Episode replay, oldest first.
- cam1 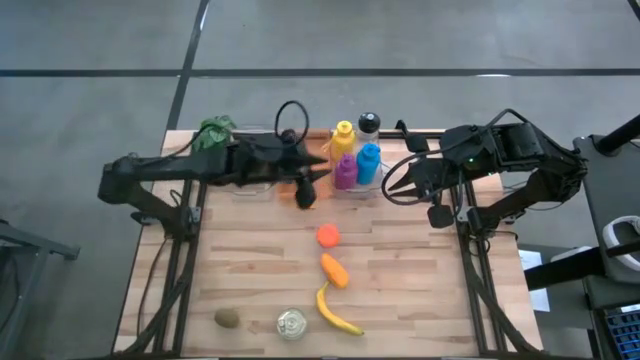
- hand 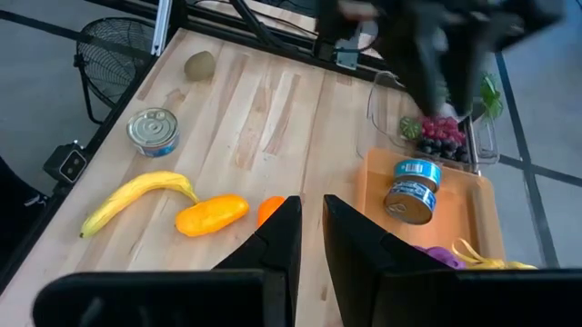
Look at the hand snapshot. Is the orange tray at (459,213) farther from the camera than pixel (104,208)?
yes
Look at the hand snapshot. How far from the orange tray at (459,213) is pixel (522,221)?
146.5 cm
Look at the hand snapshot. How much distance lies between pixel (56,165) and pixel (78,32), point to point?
176.7 cm
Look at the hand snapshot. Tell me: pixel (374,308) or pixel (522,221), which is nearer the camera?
pixel (374,308)
